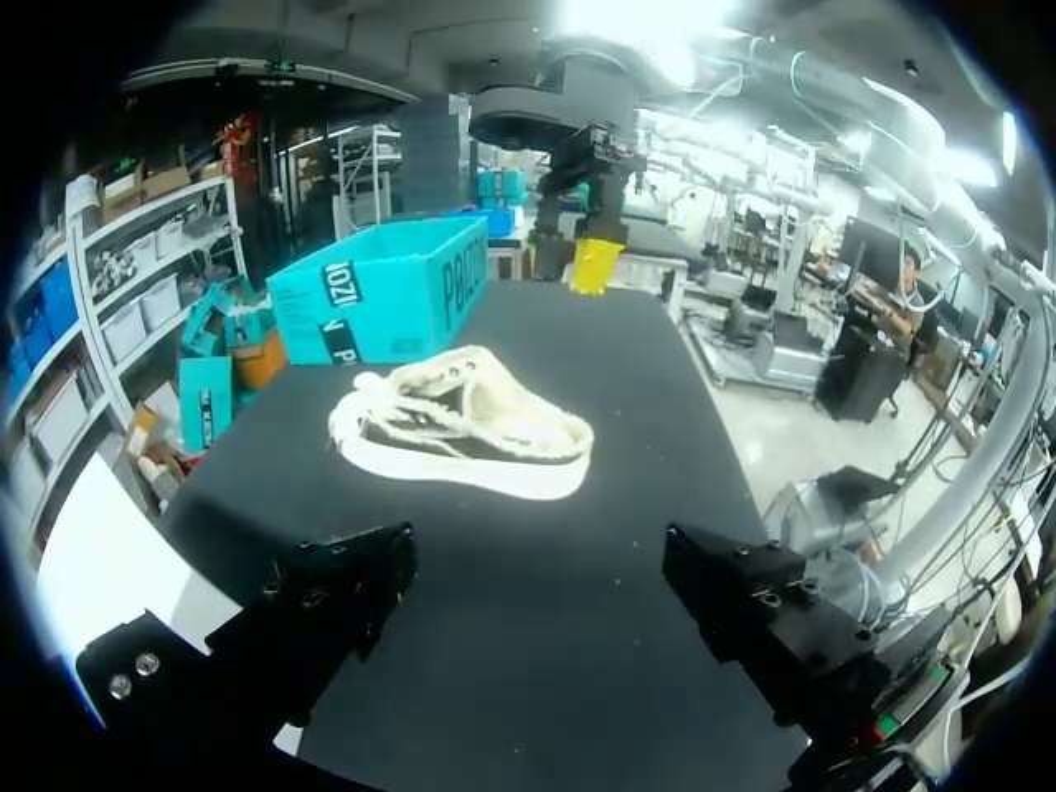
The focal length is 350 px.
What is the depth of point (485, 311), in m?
0.63
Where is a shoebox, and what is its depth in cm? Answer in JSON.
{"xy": [386, 296], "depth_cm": 41.4}
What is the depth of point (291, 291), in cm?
40.1
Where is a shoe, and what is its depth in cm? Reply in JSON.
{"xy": [449, 419], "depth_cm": 25.4}
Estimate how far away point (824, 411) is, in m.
1.62
